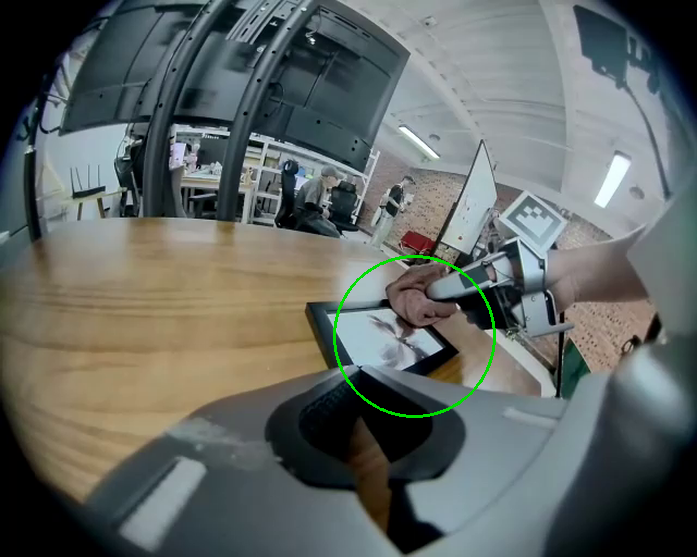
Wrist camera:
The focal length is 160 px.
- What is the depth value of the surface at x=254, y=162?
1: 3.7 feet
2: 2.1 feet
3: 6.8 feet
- 3
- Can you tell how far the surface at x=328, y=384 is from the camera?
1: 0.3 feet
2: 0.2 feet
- 1
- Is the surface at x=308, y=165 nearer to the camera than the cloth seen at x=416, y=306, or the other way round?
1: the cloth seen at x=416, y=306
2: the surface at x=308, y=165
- 1
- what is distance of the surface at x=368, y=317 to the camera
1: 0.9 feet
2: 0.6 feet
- 2
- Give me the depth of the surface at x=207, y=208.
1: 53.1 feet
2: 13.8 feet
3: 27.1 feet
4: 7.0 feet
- 4
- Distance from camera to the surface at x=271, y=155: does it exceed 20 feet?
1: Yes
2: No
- 2
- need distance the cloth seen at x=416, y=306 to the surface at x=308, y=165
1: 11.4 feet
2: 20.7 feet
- 1
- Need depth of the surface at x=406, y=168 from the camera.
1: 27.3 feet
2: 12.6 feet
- 2
